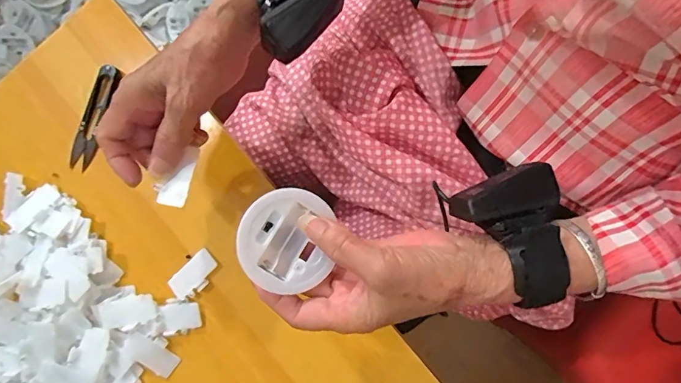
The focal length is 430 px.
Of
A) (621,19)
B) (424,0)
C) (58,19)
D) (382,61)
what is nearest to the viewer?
(621,19)

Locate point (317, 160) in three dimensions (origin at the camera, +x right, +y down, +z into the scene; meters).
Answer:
(-0.022, -0.032, 0.441)

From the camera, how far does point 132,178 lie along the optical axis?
1.081 ft

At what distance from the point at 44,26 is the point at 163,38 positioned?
192 mm

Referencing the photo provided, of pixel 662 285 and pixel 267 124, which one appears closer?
pixel 662 285

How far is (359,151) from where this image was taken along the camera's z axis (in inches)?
14.40

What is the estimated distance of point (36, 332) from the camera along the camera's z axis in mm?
385

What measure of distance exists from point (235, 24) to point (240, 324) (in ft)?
0.833

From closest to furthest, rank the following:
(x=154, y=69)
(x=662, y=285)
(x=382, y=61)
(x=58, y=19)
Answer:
(x=662, y=285) → (x=154, y=69) → (x=382, y=61) → (x=58, y=19)

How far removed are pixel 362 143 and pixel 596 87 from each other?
0.177 meters

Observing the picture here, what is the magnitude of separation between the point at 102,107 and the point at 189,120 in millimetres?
174

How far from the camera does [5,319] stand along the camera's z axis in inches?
15.37

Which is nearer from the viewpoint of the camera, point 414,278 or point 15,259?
point 414,278

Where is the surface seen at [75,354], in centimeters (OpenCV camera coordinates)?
(-23.3, 14.4, 38.9)

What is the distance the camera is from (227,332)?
39.3cm

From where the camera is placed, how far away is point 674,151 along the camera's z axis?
0.281m

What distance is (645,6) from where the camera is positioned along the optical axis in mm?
181

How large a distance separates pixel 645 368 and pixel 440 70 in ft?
1.567

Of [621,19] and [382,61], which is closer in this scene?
[621,19]

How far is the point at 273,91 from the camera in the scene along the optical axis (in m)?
0.448

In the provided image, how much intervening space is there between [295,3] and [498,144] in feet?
0.659

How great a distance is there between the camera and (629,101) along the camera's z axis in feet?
0.904

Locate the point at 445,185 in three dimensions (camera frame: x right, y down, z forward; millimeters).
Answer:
(89, -5, 354)
